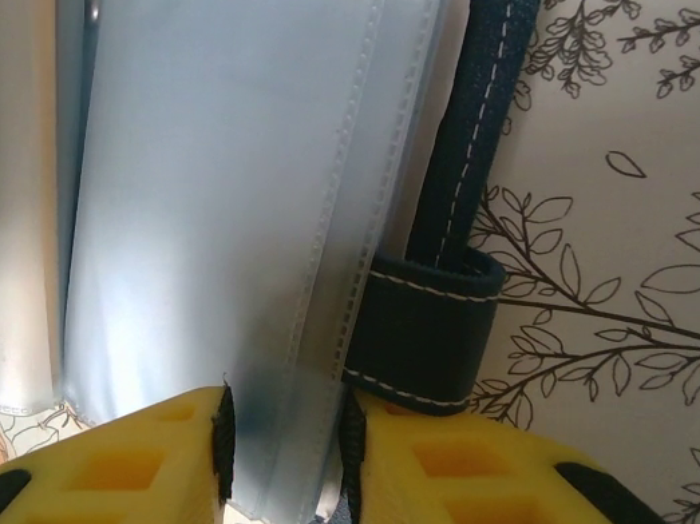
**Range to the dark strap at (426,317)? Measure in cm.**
7.2

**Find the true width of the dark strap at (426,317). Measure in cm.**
1.8

